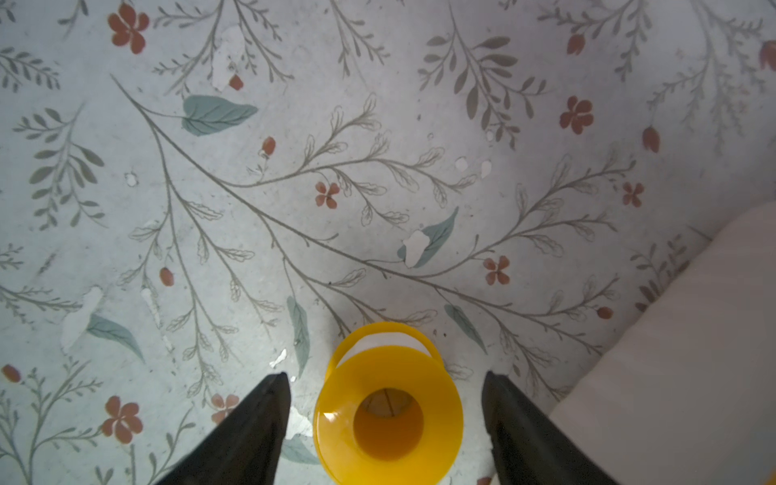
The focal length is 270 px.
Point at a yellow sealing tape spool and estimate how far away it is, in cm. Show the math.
Position in the image: (400, 448)
Edges: (317, 403), (460, 403)
Span in pixels = 460 − 317 = 143 px
Physical span ≈ 5.6 cm
Depth = focal length × physical span ÷ span in pixels = 270 × 5.6 ÷ 143 = 10.6 cm
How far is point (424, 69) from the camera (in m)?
0.13
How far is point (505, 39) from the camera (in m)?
0.13
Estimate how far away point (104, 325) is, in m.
0.12
